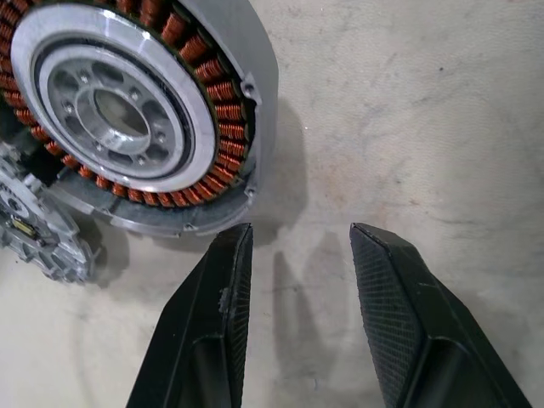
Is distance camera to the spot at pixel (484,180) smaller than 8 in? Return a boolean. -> true
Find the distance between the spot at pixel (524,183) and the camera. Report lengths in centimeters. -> 9.7 cm or so.
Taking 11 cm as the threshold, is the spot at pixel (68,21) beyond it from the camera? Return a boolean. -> false
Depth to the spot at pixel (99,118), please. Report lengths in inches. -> Close to 3.9 in.
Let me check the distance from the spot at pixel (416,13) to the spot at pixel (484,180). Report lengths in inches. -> About 2.1 in.
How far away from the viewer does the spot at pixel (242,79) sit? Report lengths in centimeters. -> Maybe 7.8 cm.
